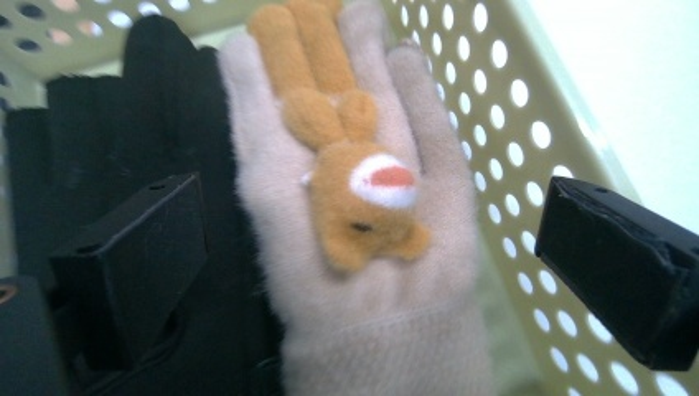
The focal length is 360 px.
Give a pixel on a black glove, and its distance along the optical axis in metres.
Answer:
[124,139], 0.147 metres

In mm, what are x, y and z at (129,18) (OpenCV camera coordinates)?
(-110, -90, 178)

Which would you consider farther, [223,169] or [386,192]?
[223,169]

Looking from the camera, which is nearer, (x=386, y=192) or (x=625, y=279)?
(x=625, y=279)

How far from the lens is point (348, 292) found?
0.380 ft

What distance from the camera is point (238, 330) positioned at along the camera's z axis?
130 millimetres

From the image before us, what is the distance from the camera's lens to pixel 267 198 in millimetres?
125

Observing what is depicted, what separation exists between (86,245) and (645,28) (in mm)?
273

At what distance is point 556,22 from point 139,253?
232 mm

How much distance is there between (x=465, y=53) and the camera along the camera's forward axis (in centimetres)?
13.5

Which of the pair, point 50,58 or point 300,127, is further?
point 50,58

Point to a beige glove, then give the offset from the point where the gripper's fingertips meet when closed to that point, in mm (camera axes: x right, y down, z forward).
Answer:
(363, 273), offset (-5, 23, 6)

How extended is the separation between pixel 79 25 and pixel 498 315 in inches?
9.51

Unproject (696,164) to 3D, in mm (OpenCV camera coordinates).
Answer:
(175, -17, 179)

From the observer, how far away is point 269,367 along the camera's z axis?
0.419ft

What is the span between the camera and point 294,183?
127mm

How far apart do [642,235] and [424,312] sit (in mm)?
67

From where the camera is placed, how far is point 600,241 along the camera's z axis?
0.232 feet

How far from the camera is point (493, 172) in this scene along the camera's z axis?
5.55 inches

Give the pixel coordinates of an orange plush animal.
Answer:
(355,165)
